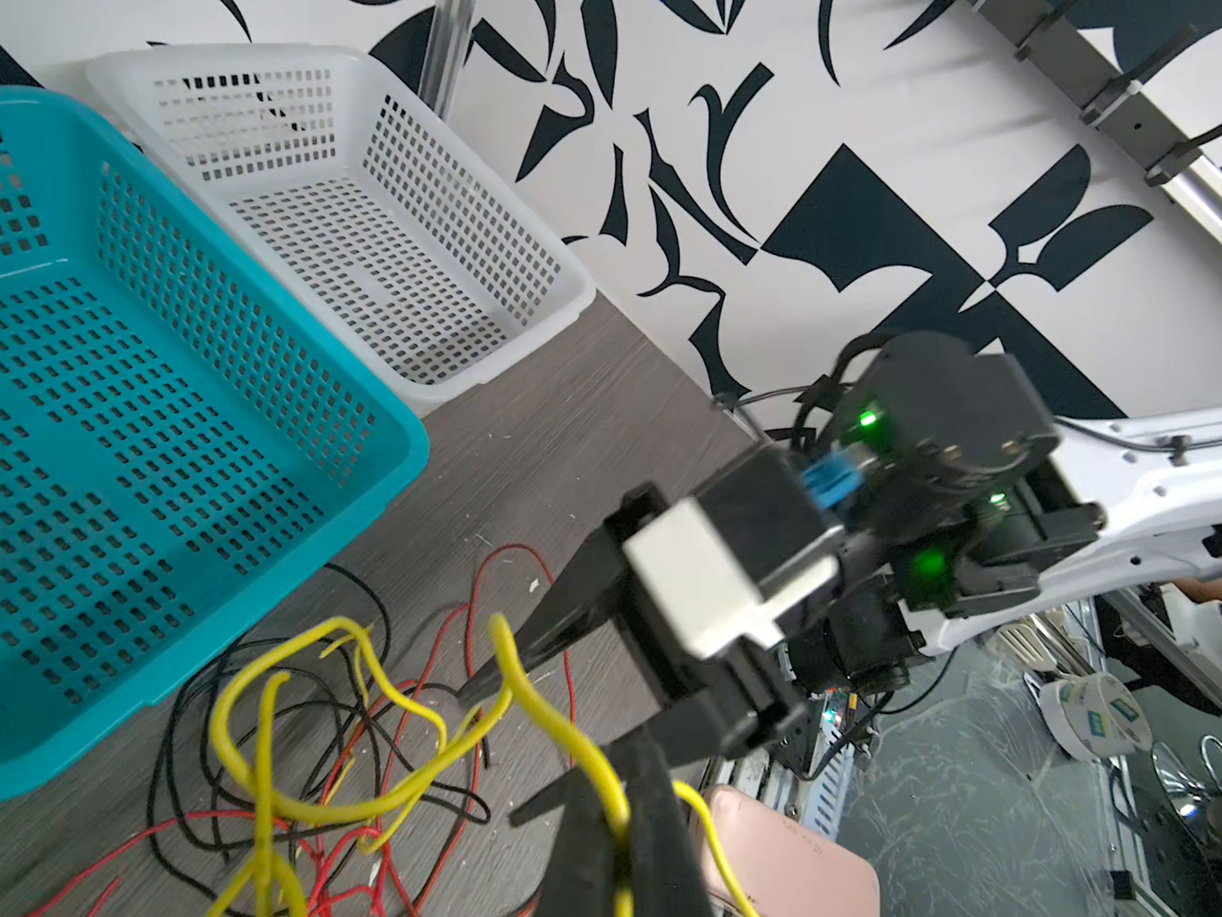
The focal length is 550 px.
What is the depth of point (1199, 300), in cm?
51.5
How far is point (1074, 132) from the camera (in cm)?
49.7
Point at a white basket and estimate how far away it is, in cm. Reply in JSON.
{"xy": [298, 140], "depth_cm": 55.0}
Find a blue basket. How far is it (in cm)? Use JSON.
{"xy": [108, 444], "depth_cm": 36.9}
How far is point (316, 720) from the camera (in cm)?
35.6
